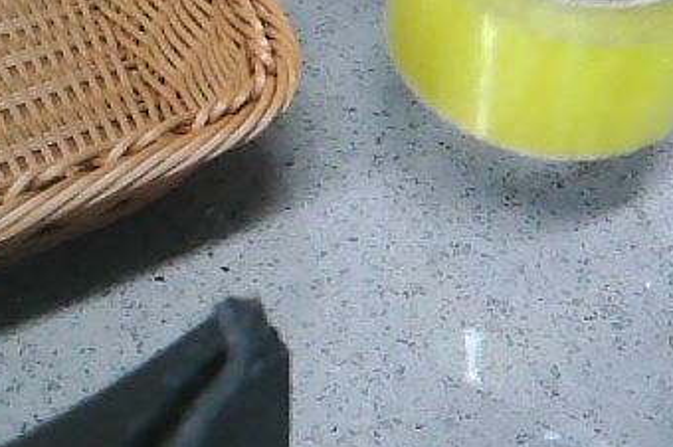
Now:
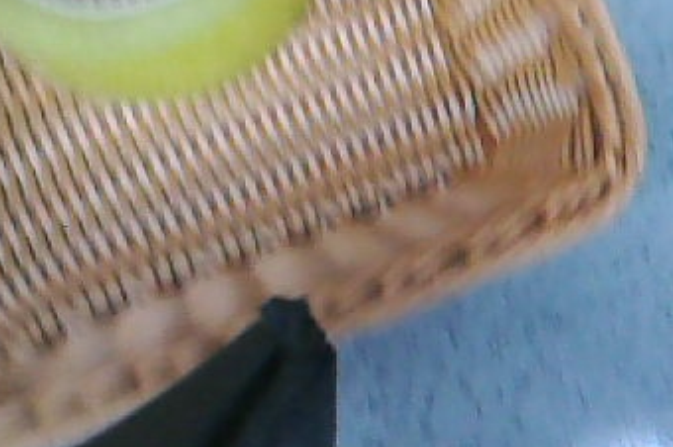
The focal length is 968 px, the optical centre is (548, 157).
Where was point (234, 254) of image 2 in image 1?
out of view
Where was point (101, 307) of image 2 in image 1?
out of view
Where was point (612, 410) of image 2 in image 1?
[318, 383]
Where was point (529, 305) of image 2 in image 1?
[222, 294]
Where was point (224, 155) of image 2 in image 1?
out of view
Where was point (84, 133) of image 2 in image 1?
out of view
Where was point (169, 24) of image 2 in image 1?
out of view
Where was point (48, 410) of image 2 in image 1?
out of view
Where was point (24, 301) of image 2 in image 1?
out of view
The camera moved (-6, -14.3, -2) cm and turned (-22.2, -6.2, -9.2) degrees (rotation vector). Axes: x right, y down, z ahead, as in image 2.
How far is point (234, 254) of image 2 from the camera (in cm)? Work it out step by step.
In image 1: out of view, so can't triangulate
Depth by eye ≈ 31.2 cm
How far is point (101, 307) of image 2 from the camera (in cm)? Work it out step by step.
In image 1: out of view, so can't triangulate
Depth by eye ≈ 30.3 cm
